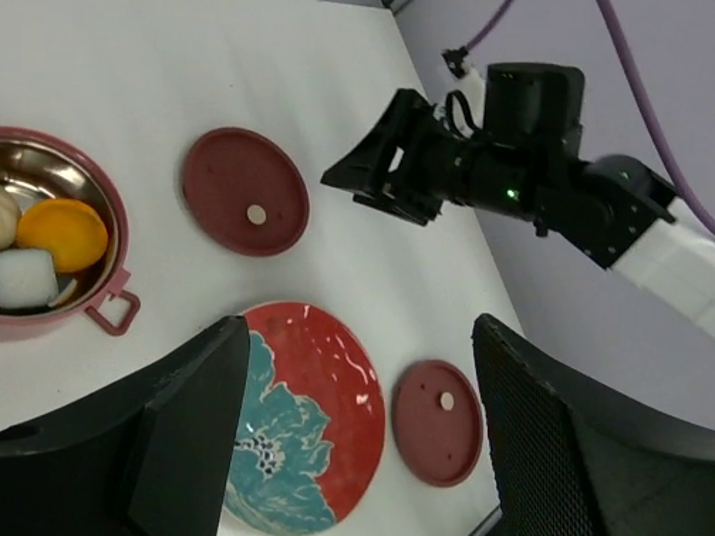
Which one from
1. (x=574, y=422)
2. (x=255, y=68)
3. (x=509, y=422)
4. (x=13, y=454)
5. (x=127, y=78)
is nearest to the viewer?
(x=13, y=454)

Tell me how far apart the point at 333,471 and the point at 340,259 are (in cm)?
23.1

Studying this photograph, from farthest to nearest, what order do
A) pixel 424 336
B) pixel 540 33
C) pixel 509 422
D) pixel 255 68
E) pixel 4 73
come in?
pixel 540 33, pixel 424 336, pixel 255 68, pixel 4 73, pixel 509 422

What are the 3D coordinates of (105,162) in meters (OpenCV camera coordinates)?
(-0.228, -0.095, 0.496)

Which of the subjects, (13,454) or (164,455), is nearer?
(13,454)

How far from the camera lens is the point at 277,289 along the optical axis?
1.890 ft

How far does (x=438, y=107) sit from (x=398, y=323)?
277 mm

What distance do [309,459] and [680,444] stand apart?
1.634 feet

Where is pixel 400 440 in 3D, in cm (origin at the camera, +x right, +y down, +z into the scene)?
(4.7, 18.9, 61.6)

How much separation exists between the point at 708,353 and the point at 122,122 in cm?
75.3

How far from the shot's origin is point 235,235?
555mm

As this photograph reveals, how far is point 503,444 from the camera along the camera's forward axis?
0.391ft

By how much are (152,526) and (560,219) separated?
14.51 inches

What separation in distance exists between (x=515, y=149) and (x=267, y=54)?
38.0cm

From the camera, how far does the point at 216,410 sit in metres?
0.120

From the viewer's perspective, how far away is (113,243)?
427 millimetres

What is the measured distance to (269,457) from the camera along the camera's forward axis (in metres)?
0.505

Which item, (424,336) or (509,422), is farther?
(424,336)

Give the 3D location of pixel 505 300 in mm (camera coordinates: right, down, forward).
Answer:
(220, 49, 832)

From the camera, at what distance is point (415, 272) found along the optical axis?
0.720 m

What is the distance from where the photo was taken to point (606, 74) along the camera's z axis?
71.5 centimetres

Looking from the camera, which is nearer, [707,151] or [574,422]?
[574,422]

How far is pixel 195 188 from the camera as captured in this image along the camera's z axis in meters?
0.540
